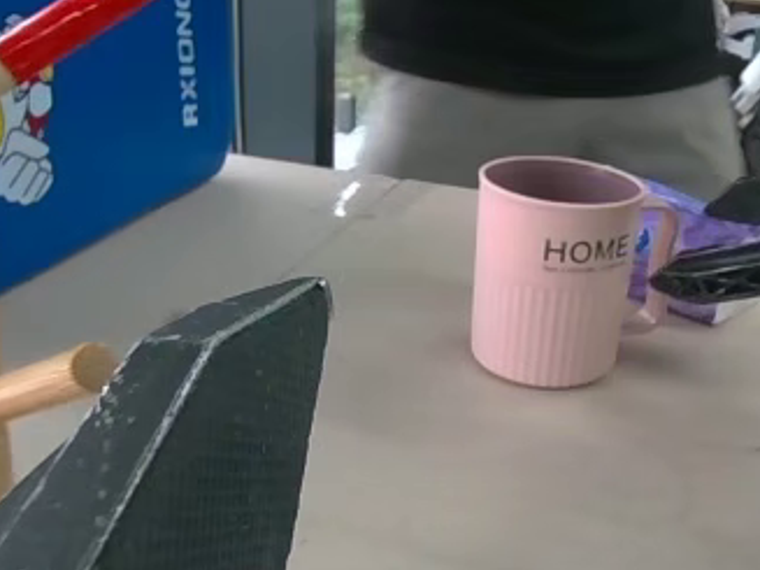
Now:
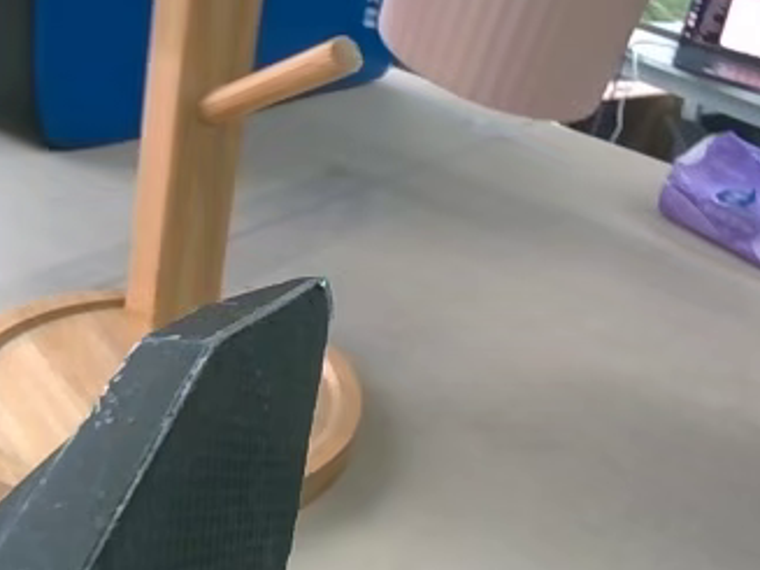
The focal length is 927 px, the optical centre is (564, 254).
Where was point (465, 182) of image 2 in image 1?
[332, 287]
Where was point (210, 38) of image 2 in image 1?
out of view
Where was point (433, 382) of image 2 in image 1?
out of view
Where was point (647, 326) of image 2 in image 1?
[565, 429]
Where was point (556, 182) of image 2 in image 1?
[433, 258]
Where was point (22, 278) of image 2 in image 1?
out of view
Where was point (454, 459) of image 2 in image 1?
out of view
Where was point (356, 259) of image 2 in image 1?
hidden
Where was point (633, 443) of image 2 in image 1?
out of view
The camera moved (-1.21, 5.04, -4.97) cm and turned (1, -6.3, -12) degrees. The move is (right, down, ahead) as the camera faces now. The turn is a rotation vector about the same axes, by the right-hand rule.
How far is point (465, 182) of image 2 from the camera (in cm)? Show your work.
Match in image 1: (332, 287)
Lens distortion: small
Without the rotation = (332, 287) rotated by (-1, 6.3, 12) degrees = (434, 265)
Disparity in y = 265 - 182 = 83 px
Pixels from centre = 265 - 254 = 11 px
Depth = (focal length · move down - pixels from centre · move ahead) / disparity = (927 · 5.04 - 11 · (-4.97)) / 83 = (4672.08 - (-54.67)) / 83 = 4726.75 / 83 = 56.9 cm
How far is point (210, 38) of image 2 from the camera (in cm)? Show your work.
Match in image 1: out of view, so can't triangulate
Estimated depth ≈ 23.6 cm
